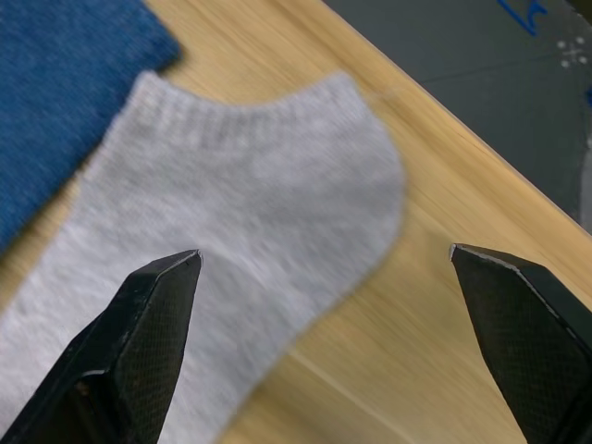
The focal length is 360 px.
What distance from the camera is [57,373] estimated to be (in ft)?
0.187

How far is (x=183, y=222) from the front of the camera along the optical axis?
0.122 meters

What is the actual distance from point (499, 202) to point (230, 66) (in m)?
0.111

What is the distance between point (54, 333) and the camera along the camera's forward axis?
11.7cm

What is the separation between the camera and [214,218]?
0.405 feet

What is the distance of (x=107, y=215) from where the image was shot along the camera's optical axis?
12.0cm

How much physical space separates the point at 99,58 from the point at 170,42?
0.024 meters

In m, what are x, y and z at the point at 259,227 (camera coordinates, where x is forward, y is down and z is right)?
(0.125, 0.003, -0.013)

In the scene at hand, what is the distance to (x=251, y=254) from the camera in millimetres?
125

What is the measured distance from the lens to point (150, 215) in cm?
12.1

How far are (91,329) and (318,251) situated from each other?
3.07 inches

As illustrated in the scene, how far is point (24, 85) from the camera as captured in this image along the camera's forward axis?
0.116 m

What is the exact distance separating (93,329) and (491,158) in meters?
0.137

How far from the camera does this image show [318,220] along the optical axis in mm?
127

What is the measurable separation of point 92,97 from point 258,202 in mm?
65

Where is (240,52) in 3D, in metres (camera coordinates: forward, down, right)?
(0.129, -0.059, -0.021)

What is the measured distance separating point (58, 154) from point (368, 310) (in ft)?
0.388

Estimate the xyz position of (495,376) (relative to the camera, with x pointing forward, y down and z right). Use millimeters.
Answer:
(82, 37, 45)
